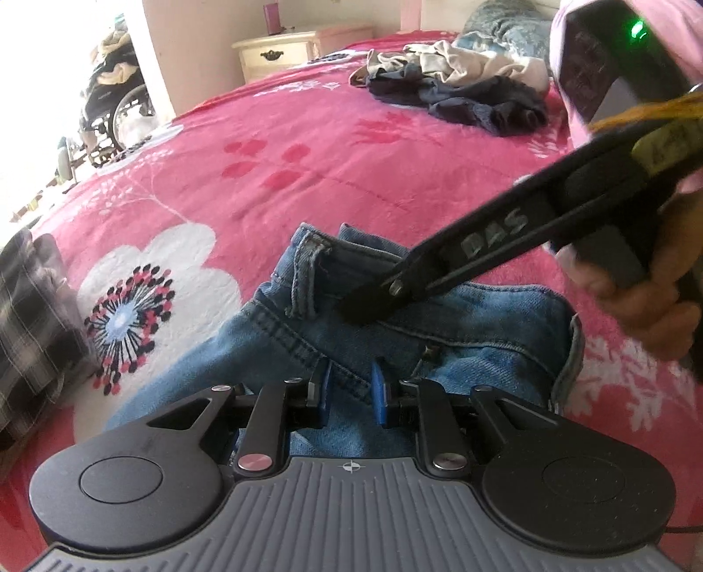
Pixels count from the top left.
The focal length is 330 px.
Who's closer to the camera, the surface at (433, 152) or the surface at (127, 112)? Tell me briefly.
I'd say the surface at (433, 152).
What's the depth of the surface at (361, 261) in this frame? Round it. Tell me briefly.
About 15 cm.
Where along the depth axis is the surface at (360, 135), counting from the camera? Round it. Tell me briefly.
It's about 42 cm away.
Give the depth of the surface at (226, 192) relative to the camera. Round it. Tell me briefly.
I'd estimate 36 cm.
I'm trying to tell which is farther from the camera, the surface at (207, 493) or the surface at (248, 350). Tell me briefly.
the surface at (248, 350)
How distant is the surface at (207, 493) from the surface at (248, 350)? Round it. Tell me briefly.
About 10 cm, straight-line.
